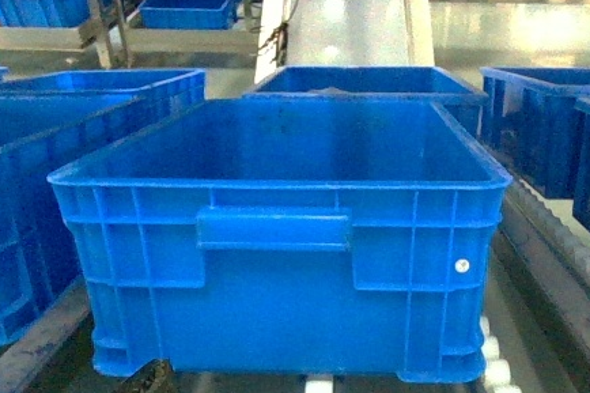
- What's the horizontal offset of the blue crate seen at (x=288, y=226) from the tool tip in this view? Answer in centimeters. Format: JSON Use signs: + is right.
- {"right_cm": -5.0}
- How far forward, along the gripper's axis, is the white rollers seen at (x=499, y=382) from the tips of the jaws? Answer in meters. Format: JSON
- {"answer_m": 0.263}
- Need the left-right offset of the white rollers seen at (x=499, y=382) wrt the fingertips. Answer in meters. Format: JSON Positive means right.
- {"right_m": 0.112}
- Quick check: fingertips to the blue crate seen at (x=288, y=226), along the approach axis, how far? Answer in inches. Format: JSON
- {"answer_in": 9.6}
